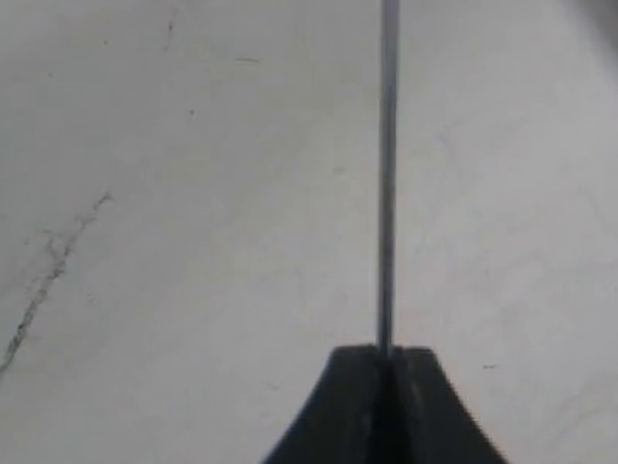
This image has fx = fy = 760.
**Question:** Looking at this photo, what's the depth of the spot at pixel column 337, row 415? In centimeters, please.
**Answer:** 9.3 cm

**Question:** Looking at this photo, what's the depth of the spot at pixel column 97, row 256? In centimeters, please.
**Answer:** 24.5 cm

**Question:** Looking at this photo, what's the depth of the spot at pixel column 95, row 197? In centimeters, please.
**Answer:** 24.5 cm

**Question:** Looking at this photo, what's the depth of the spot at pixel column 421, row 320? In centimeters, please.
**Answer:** 25.4 cm

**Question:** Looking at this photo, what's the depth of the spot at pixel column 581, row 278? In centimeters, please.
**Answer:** 25.8 cm

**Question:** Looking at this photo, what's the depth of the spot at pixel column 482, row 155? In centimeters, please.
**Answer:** 25.5 cm

